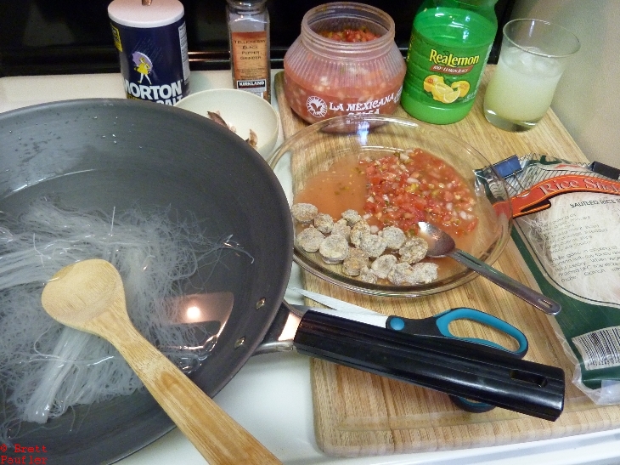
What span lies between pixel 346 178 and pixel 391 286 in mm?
234

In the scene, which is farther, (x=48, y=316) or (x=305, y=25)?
(x=305, y=25)

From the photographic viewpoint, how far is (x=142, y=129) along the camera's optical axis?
1.96 feet

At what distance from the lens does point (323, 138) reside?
768 millimetres

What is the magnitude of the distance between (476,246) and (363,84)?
1.01ft

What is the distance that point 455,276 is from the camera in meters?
0.58

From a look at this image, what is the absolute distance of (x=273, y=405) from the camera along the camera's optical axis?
0.49 meters

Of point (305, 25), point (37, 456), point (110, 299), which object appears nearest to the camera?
point (37, 456)

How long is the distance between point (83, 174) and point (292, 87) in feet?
1.17

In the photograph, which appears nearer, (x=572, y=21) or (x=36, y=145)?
(x=36, y=145)

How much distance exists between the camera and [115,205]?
60cm

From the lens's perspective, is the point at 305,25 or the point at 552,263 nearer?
the point at 552,263

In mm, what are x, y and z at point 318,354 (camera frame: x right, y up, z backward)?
(7, -107, -405)

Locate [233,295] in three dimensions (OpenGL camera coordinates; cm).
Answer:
(-8, -7, -51)

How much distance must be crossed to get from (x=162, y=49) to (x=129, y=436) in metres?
0.54

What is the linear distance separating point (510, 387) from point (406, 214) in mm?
354

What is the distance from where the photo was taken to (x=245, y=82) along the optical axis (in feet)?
2.60

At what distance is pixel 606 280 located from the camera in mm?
543

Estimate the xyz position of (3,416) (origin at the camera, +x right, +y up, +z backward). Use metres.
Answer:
(-0.28, -0.17, -0.42)

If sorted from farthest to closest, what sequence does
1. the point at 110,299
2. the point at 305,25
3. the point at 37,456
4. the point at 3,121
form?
the point at 305,25, the point at 3,121, the point at 110,299, the point at 37,456

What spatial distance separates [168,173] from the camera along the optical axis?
61 centimetres

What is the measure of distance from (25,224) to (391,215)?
48 centimetres

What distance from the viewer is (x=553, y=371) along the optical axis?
0.37 m
